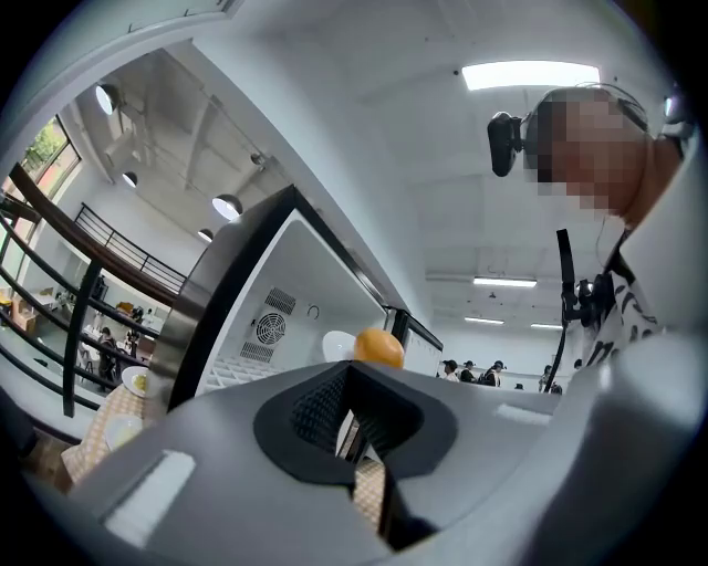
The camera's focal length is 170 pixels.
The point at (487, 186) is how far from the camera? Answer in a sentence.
The estimated depth of the point at (487, 186) from the camera is 2.350 m.
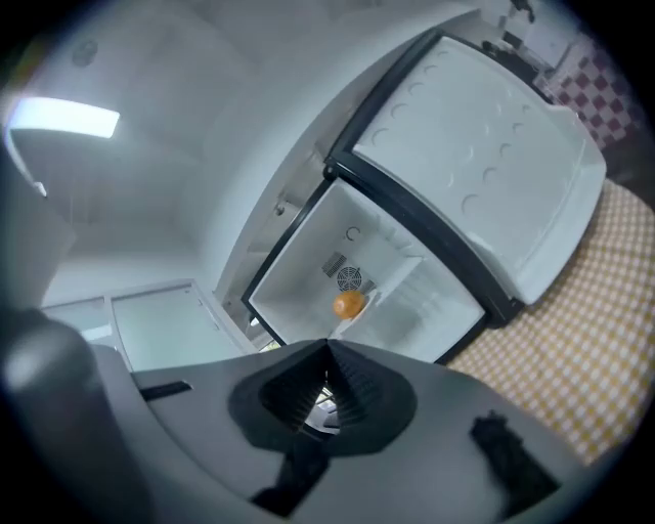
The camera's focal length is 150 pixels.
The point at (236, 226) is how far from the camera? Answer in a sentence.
The estimated depth of the point at (236, 226) from the camera is 1.720 m.
